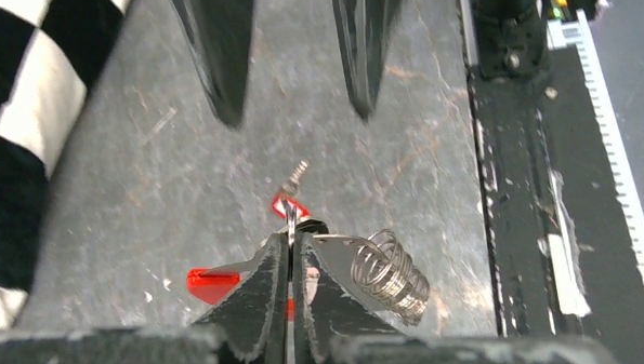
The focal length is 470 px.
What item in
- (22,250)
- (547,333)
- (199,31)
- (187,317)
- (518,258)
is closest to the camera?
(199,31)

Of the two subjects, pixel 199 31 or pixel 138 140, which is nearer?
pixel 199 31

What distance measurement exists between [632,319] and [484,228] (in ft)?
0.44

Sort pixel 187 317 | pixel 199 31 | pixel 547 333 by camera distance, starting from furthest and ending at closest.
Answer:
pixel 187 317 → pixel 547 333 → pixel 199 31

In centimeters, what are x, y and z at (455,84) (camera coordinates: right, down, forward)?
(14.8, -10.9, 53.3)

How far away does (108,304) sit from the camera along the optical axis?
50.2 cm

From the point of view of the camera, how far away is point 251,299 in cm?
9.2

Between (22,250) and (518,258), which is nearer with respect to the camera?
(518,258)

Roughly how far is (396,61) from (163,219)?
1.099ft

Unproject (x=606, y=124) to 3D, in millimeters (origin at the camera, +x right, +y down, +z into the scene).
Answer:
(277, -56, 469)

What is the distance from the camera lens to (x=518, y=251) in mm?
433

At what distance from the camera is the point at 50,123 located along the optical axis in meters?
0.55

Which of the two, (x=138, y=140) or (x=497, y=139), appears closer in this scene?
(x=497, y=139)

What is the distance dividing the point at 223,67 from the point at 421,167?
0.36m

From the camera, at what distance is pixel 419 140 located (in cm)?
51.0

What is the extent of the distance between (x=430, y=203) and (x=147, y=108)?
1.311ft

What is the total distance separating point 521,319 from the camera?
406 millimetres

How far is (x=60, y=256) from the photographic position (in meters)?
0.55

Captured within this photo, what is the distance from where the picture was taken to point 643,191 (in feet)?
1.42

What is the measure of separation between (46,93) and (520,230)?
0.55m

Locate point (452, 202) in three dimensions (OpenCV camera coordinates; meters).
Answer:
(0.128, 0.020, 0.469)

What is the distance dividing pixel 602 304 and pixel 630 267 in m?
0.04

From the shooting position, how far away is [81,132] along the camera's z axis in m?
0.64
